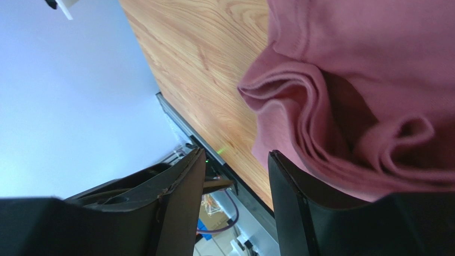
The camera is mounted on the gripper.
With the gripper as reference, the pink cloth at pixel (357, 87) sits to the right.
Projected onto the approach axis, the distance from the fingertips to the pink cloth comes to 2 centimeters.
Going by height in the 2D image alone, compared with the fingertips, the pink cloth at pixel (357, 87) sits higher.
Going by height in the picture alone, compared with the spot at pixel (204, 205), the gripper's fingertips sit higher.
